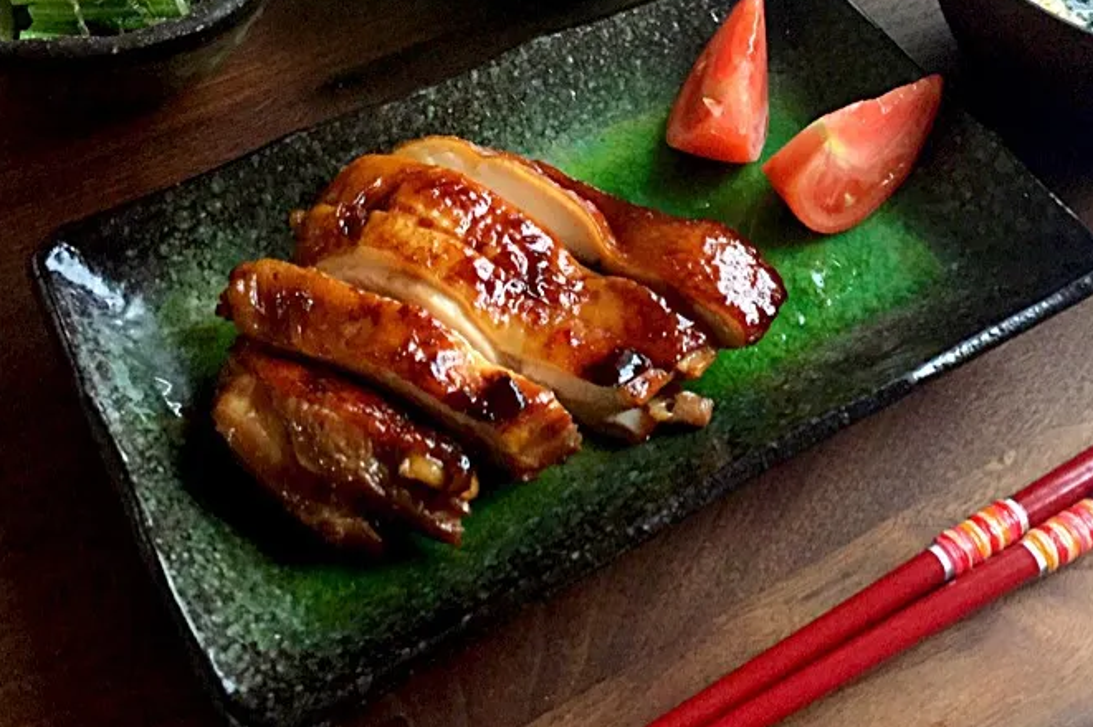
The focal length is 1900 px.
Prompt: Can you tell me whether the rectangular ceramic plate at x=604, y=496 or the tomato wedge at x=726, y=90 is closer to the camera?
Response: the rectangular ceramic plate

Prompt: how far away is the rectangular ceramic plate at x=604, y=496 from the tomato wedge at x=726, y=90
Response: 12.1cm

